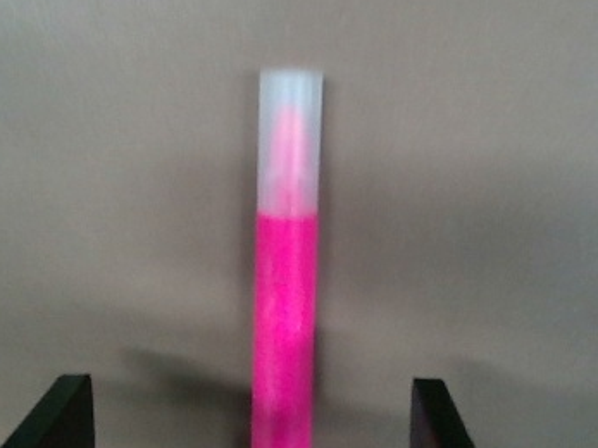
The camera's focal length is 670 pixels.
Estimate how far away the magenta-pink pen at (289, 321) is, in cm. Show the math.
Actual size ~ 1.5 cm
Endpoints: (253, 320), (314, 322)
Size in the image = sqrt((314 - 253)**2 + (322 - 320)**2) = 61 px
Distance = focal length * actual size / size in the image = 670 * 1.5 / 61 = 16.5 cm
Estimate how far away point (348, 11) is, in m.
0.170
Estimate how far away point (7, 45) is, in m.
0.170
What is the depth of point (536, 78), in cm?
17.2
